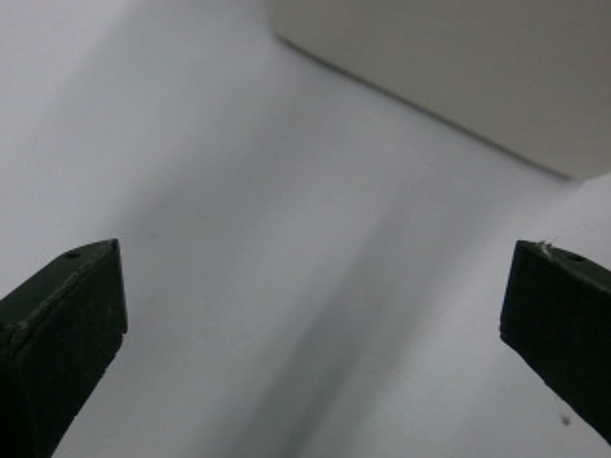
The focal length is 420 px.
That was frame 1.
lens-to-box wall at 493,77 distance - 0.145 meters
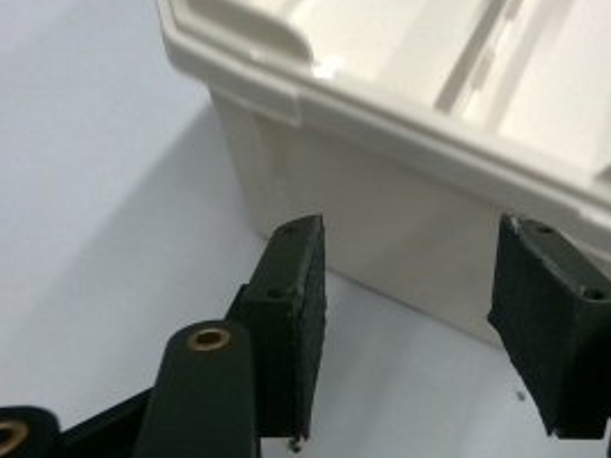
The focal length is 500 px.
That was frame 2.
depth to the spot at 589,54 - 0.244 meters
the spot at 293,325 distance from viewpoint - 0.075 meters
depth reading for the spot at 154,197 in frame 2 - 0.264 meters
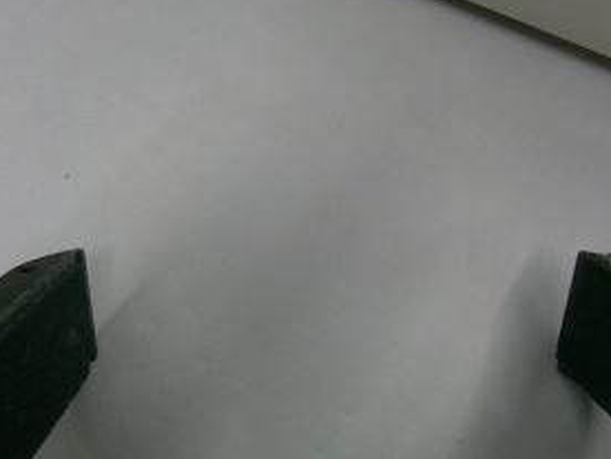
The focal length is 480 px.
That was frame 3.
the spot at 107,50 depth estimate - 0.134 meters
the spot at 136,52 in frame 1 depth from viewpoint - 0.188 meters
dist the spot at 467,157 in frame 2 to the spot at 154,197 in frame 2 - 0.179 meters
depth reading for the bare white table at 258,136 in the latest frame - 0.123 meters
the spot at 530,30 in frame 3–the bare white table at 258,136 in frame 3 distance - 0.085 meters
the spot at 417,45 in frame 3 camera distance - 0.137 meters
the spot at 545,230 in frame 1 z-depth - 0.177 meters
